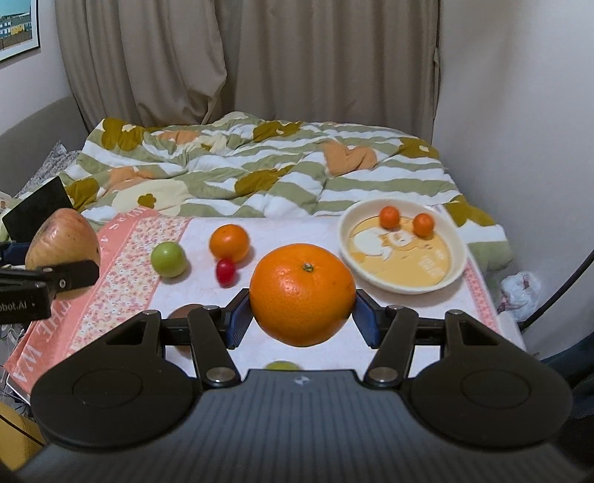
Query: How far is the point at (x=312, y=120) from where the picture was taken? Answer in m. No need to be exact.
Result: 1.47 m
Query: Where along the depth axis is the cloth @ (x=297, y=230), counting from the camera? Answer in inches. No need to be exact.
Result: 18 in
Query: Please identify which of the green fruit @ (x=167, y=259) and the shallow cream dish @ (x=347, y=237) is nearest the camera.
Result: the green fruit
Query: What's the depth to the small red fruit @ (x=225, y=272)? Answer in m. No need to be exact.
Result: 0.35 m
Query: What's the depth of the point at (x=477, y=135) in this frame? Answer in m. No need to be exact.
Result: 0.91 m
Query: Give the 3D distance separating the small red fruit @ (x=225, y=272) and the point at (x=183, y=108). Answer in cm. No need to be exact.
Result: 131 cm
